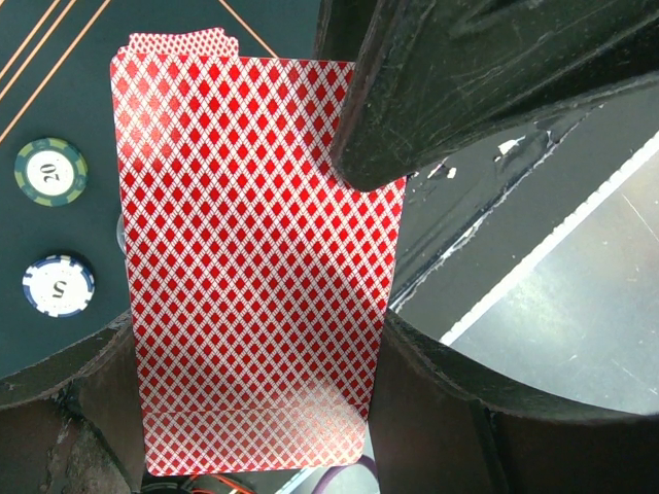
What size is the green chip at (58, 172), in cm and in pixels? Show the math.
Real size ≈ 4.1 cm
Opposite edges: (14, 172), (87, 172)
Apparent size = 87 − 14 = 73 px
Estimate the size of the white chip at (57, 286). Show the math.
Real size ≈ 4.3 cm
Opposite edges: (23, 286), (93, 286)
Apparent size = 93 − 23 = 70 px
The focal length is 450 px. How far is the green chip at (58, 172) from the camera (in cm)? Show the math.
Distance = focal length × real size / apparent size = 450 × 4.1 / 73 = 25.3 cm
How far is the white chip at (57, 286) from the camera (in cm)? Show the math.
Distance = focal length × real size / apparent size = 450 × 4.3 / 70 = 27.6 cm
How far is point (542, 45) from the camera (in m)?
0.068
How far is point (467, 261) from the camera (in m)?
0.335
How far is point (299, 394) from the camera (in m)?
0.119
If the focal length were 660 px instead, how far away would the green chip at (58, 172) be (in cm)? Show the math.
Distance = focal length × real size / apparent size = 660 × 4.1 / 73 = 37.1 cm
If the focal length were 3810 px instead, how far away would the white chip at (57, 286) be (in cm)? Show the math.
Distance = focal length × real size / apparent size = 3810 × 4.3 / 70 = 234.0 cm
